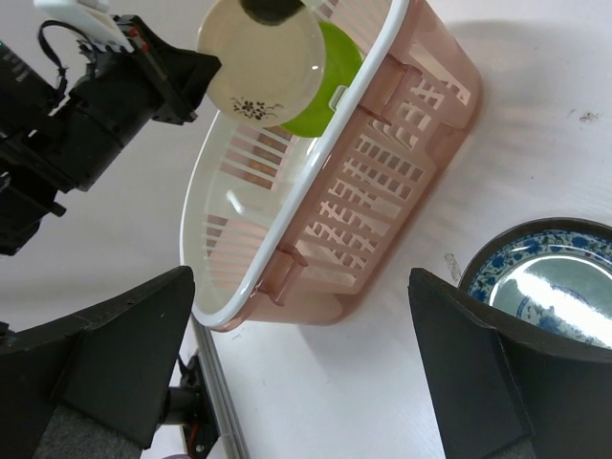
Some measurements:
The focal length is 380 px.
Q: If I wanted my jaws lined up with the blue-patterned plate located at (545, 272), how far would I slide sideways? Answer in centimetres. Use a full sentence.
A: The arm's lateral step to align the jaws with the blue-patterned plate is 18.8 cm right.
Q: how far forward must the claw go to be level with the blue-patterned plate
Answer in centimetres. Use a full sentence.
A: Projected onto the approach axis, the distance from the fingertips to the blue-patterned plate comes to 8.2 cm.
